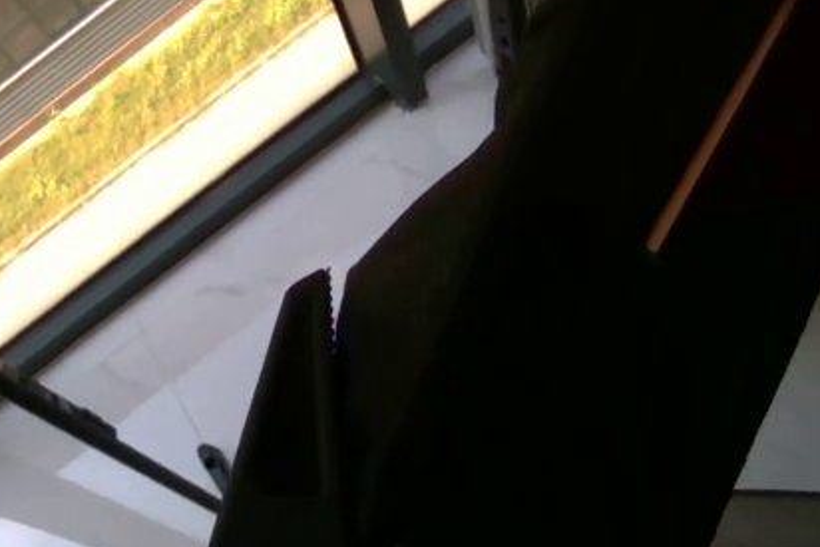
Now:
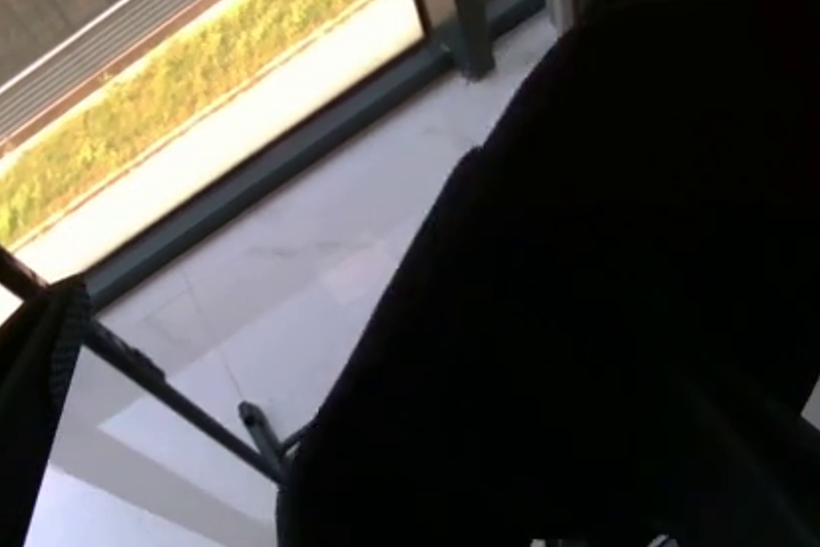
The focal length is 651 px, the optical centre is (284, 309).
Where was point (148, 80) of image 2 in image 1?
[95, 114]
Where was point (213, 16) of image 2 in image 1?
[158, 48]
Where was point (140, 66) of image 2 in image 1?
[87, 100]
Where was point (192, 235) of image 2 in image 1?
[141, 277]
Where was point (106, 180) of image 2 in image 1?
[59, 216]
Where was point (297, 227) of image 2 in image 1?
[246, 263]
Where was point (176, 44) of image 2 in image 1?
[121, 77]
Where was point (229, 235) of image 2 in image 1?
[180, 274]
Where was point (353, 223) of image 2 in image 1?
[301, 256]
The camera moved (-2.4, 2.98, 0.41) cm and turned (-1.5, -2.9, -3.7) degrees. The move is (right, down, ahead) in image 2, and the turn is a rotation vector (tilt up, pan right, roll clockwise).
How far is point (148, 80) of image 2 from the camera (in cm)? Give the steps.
Same point in image 1: (95, 114)
Lens distortion: small
With the camera's turn undone = (95, 114) rotated by (1.5, 2.9, 3.7) degrees = (142, 87)
Disparity in y = 87 - 80 = 7 px, too small to triangulate
Depth: about 270.4 cm
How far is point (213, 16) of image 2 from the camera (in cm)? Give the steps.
Same point in image 1: (158, 48)
Lens distortion: small
With the camera's turn undone = (158, 48) rotated by (1.5, 2.9, 3.7) degrees = (208, 24)
Disparity in y = 24 - 16 = 8 px, too small to triangulate
Depth: about 268.1 cm
